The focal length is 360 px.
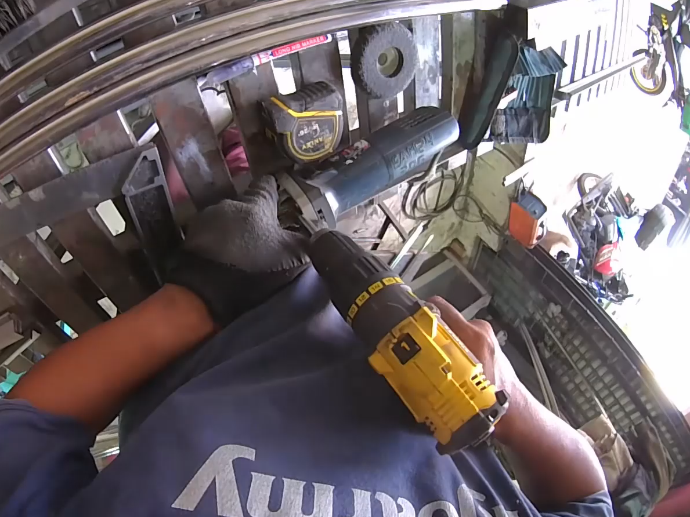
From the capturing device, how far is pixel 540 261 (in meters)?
2.141

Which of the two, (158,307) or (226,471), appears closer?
(226,471)

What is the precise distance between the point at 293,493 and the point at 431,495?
9.8cm

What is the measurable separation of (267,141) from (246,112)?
43 millimetres

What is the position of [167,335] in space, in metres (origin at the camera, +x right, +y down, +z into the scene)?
(-0.144, 0.065, 0.264)

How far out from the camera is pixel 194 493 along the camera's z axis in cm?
14.4

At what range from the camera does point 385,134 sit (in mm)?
391

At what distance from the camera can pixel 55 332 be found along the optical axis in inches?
13.81

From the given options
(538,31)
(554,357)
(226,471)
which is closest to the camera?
(226,471)

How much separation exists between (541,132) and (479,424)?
0.594 metres

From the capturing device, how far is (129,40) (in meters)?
0.211

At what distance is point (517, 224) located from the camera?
2.078 metres

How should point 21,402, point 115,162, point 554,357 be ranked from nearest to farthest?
point 21,402 → point 115,162 → point 554,357

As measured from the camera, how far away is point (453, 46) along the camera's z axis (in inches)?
15.92

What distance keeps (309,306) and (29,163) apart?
0.954 feet

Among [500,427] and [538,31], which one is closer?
[500,427]

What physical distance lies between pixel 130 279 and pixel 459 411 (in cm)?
36.9

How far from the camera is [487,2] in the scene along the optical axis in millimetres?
346

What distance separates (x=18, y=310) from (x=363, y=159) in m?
0.452

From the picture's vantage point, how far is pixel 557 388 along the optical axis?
2.125 meters

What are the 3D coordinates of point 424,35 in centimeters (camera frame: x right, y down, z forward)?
(10.9, -26.7, 36.8)

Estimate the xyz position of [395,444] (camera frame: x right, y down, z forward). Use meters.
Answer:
(0.041, 0.133, 0.231)

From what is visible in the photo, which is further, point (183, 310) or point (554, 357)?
point (554, 357)
